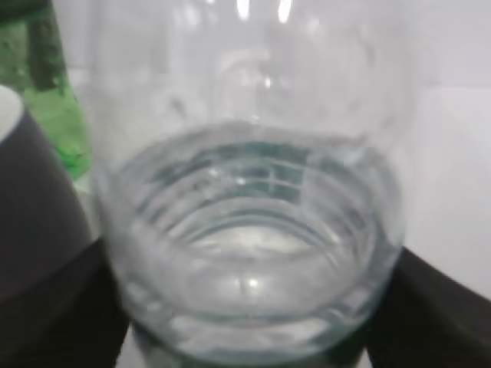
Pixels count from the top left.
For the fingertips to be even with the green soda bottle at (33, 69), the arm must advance nine centimetres.
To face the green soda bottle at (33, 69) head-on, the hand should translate ten centimetres to the left and four centimetres up.
